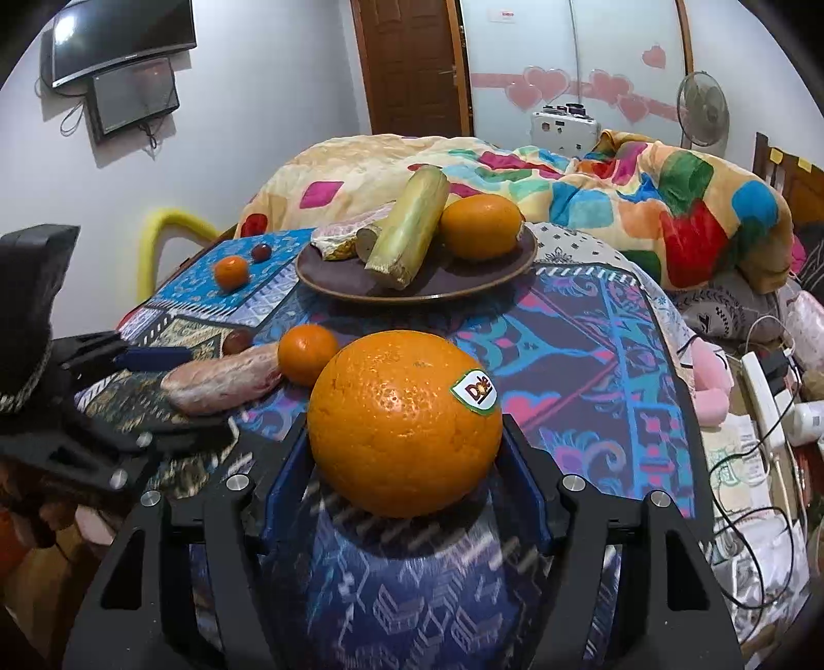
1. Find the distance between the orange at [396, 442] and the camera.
8.3 centimeters
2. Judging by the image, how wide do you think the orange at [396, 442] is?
6.1 centimeters
